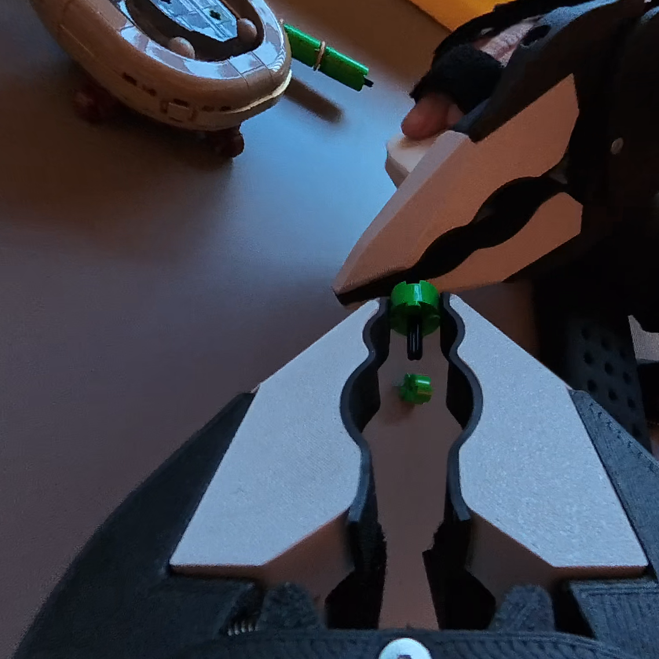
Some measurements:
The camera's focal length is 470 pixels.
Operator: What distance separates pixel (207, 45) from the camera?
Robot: 22.5 centimeters
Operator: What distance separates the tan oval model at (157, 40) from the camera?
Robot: 22.2 centimeters
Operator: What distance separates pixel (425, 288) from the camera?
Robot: 13.9 centimeters
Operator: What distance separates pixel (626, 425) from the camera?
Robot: 29.2 centimeters
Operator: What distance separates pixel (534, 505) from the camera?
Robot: 6.6 centimeters
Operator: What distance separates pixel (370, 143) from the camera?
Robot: 32.5 centimeters
